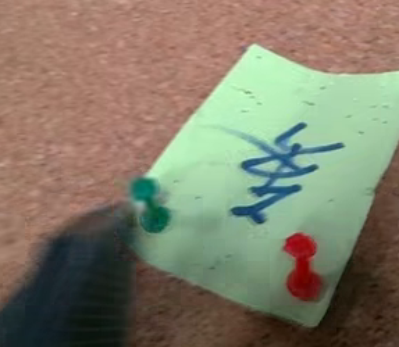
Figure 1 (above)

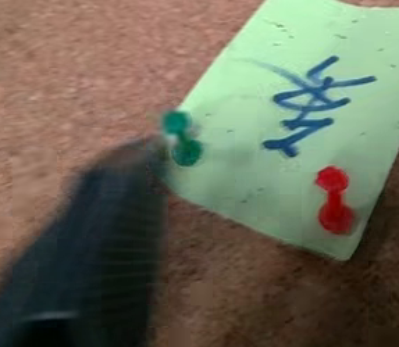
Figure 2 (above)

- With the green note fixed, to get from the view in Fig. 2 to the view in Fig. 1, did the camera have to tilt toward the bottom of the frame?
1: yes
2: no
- 2
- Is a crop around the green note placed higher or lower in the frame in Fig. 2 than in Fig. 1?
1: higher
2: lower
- 1
